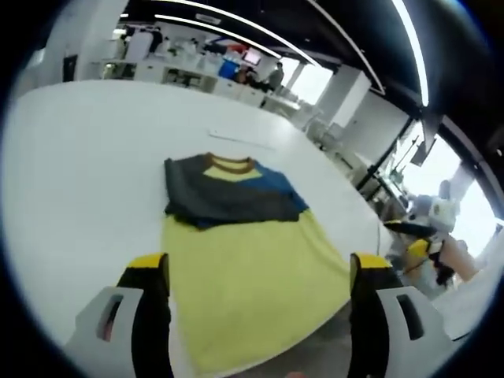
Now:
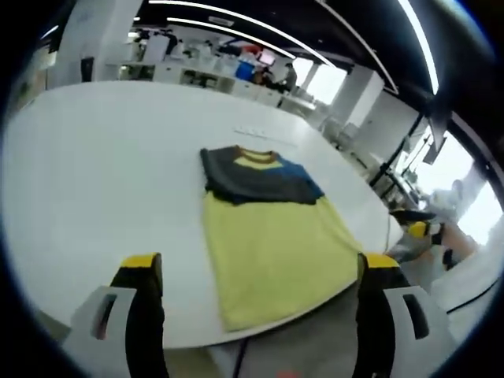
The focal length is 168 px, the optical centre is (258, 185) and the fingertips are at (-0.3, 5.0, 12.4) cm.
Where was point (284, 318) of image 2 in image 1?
[263, 358]
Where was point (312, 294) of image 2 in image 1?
[294, 330]
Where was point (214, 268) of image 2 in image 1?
[177, 309]
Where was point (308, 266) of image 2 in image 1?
[289, 298]
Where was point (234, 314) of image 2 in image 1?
[203, 359]
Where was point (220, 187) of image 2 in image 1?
[183, 209]
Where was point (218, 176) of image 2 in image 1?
[182, 193]
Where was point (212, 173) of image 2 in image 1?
[175, 190]
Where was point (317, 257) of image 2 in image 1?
[300, 286]
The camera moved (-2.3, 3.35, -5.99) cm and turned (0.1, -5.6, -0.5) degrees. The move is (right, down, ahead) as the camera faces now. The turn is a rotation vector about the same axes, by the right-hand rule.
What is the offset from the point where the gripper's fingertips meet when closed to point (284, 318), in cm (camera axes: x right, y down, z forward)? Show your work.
Same point in image 1: (263, 358)
Lens distortion: too large to triangulate
Estimated depth ≈ 18.6 cm
Right of the camera ≈ 3.8 cm
Down from the camera ≈ 19.6 cm
Offset = (right, down, depth) - fingertips = (3.8, 19.6, 18.6) - (-0.3, 5.0, 12.4) = (4.1, 14.6, 6.2) cm
Would closing now pinch that exact spot? no
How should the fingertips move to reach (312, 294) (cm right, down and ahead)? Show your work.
Same point in image 1: (294, 330)
Lens distortion: too large to triangulate
Estimated depth ≈ 23.1 cm
Right of the camera ≈ 9.2 cm
Down from the camera ≈ 18.8 cm
Offset = (right, down, depth) - fingertips = (9.2, 18.8, 23.1) - (-0.3, 5.0, 12.4) = (9.5, 13.8, 10.7) cm
Would closing now pinch that exact spot? no
